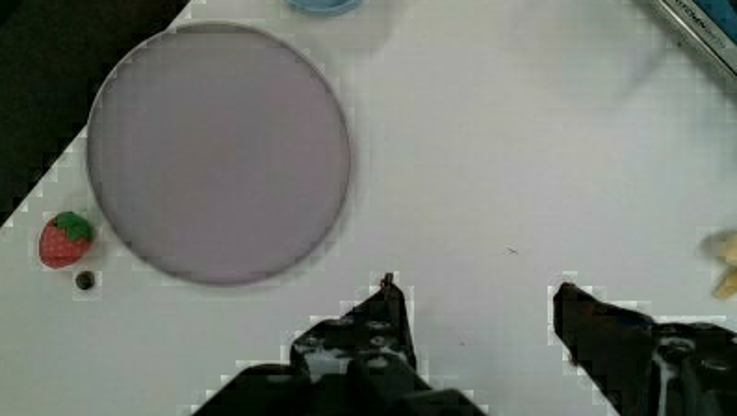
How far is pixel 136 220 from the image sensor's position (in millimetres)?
513

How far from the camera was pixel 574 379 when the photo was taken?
0.538m

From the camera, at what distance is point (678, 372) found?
0.115 m

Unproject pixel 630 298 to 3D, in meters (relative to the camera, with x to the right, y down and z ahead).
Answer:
(0.246, 0.085, 0.540)

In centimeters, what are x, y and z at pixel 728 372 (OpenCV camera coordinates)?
(6.8, 3.1, 10.8)

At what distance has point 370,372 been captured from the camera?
0.106 m

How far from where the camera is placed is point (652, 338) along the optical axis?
0.416 feet

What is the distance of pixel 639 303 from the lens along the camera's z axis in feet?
1.772

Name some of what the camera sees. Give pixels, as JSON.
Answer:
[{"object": "purple plate", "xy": [219, 151]}]

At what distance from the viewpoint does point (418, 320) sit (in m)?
0.538

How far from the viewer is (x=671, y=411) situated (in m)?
0.117
